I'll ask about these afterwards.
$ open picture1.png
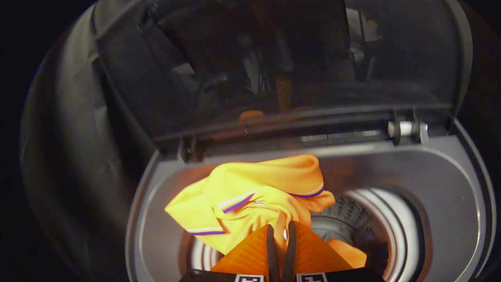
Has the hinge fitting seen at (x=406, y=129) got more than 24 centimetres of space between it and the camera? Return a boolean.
false

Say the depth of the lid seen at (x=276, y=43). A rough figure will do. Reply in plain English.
I'd say 12 centimetres.

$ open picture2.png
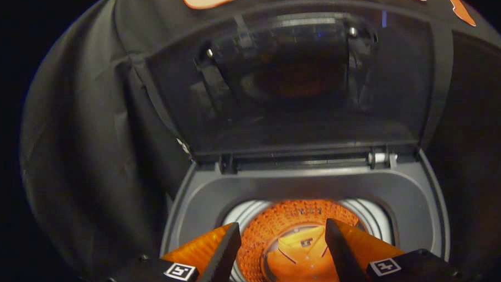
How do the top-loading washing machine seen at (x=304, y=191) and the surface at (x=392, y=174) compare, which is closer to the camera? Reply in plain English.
Looks like the surface at (x=392, y=174).

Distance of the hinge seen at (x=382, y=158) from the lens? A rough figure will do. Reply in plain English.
Roughly 19 centimetres.

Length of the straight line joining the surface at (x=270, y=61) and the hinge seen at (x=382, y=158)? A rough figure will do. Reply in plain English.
20 centimetres or so.

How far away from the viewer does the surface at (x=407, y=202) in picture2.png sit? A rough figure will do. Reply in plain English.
Looks like 16 centimetres.

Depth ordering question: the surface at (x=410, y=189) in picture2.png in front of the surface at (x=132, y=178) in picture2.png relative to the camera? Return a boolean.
true

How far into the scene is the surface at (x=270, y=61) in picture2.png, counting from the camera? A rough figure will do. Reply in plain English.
Roughly 18 centimetres.

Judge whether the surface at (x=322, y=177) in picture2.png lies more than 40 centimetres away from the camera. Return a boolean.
false

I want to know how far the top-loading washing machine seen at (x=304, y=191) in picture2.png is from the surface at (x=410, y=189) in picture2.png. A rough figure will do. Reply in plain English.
Somewhere around 16 centimetres.

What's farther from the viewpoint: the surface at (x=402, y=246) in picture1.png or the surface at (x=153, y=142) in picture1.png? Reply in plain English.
The surface at (x=153, y=142) in picture1.png is farther.

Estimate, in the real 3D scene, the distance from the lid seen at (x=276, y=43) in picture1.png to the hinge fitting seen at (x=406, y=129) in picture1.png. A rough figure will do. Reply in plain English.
~14 centimetres

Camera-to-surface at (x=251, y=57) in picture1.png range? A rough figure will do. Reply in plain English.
Close to 13 centimetres.

